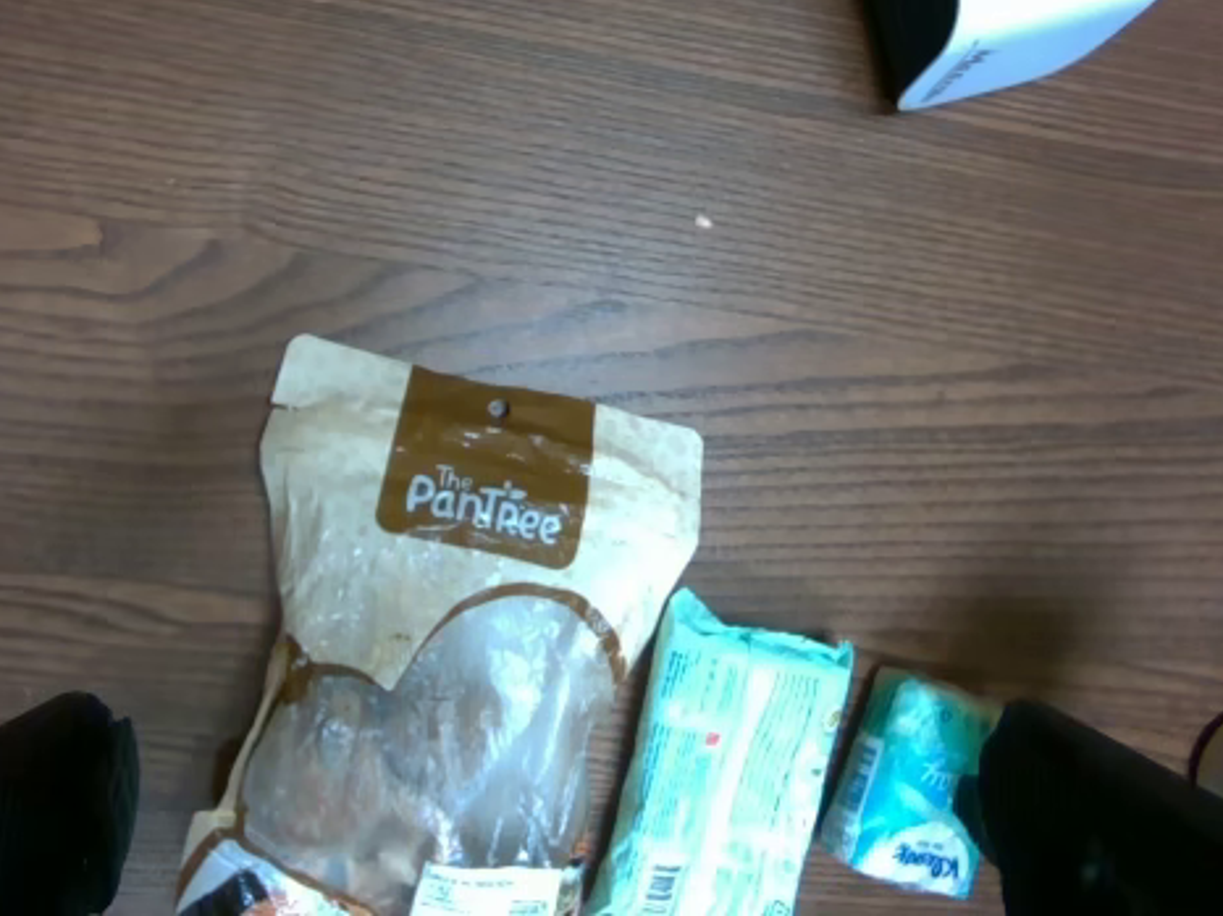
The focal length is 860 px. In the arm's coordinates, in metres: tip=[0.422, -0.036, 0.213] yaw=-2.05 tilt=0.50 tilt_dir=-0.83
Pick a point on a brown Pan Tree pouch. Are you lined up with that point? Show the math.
Brown Pan Tree pouch: at (489, 507)
Where the gripper would land: (425, 555)
Offset right in the picture ~ 0.021 m
Offset up in the picture ~ 0.016 m
Picture right, in the arm's axes = (cos(yaw), sin(yaw)) = (cos(-2.05), sin(-2.05)) = (-0.461, -0.887)
Picture up, in the arm's axes = (-sin(yaw), cos(yaw)) = (0.887, -0.461)
Move = offset right * picture right + offset up * picture up = 0.021 * (-0.461, -0.887) + 0.016 * (0.887, -0.461) = (0.005, -0.026) m
Goal = tip + move = (0.422, -0.036) + (0.005, -0.026) = (0.427, -0.062) m
Length of the move = sqrt(0.005**2 + (-0.026)**2) = 0.026 m
Lined up (within 0.02 m)? 0.026 >= 0.02, so no
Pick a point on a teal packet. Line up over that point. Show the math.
Teal packet: at (723, 788)
Where the gripper would land: (425, 555)
Offset right in the picture ~ 0.108 m
Offset up in the picture ~ -0.087 m
Picture right, in the arm's axes = (cos(yaw), sin(yaw)) = (cos(-2.05), sin(-2.05)) = (-0.461, -0.887)
Picture up, in the arm's axes = (-sin(yaw), cos(yaw)) = (0.887, -0.461)
Move = offset right * picture right + offset up * picture up = 0.108 * (-0.461, -0.887) + (-0.087) * (0.887, -0.461) = (-0.127, -0.056) m
Goal = tip + move = (0.422, -0.036) + (-0.127, -0.056) = (0.295, -0.092) m
Length of the move = sqrt((-0.127)**2 + (-0.056)**2) = 0.139 m
Lined up before the move (within 0.02 m)? 0.139 >= 0.02, so no
